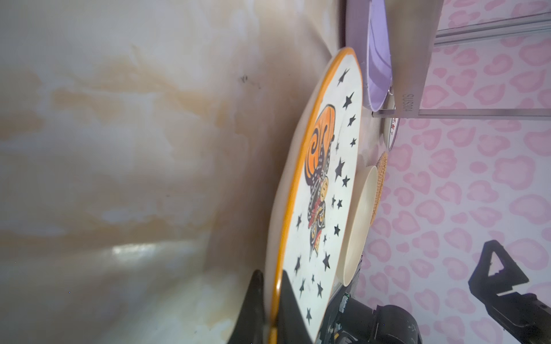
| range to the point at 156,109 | 69 mm |
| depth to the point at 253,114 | 107 mm |
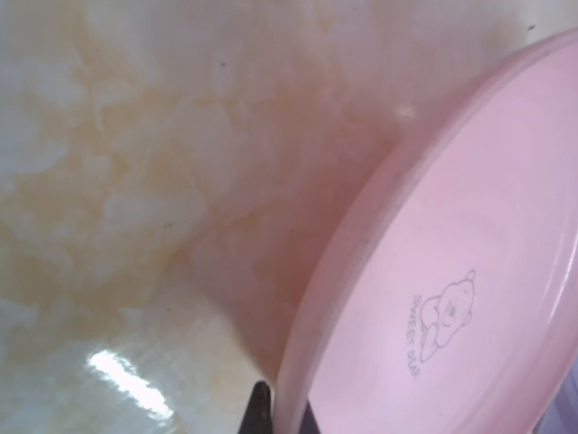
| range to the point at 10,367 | 82 mm |
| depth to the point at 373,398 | 127 mm |
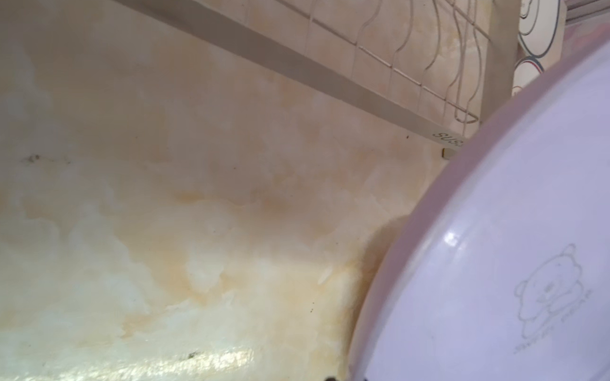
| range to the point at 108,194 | 181 mm |
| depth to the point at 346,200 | 272 mm |
